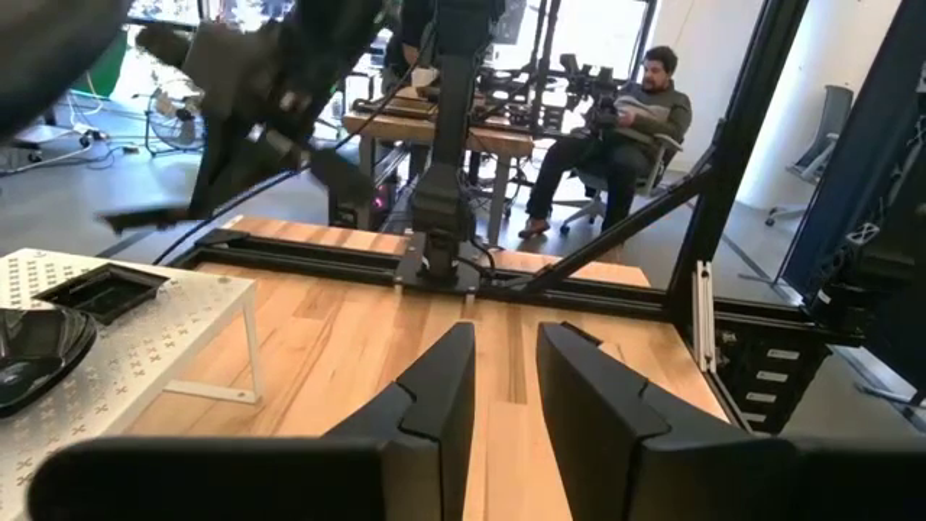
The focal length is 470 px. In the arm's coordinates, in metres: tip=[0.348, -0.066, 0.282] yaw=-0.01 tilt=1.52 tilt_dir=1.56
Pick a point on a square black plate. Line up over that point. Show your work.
Square black plate: at (110, 288)
Going straight down, the gripper lands: below the picture
Offset right in the picture ≈ -0.286 m
Offset up in the picture ≈ 0.241 m
Picture right, in the arm's axes = (cos(yaw), sin(yaw)) = (cos(-0.01), sin(-0.01)) = (1.000, -0.010)
Picture up, in the arm's axes = (-sin(yaw), cos(yaw)) = (0.010, 1.000)
Move = offset right × picture right + offset up × picture up = -0.286 × (1.000, -0.010) + 0.241 × (0.010, 1.000) = (-0.284, 0.244) m
New position = tip + move = (0.348, -0.066) + (-0.284, 0.244) = (0.064, 0.178) m
Length of the move = √((-0.284)² + 0.244²) = 0.374 m
Already lined up (within 0.02 m)? 0.374 ≥ 0.02, so no
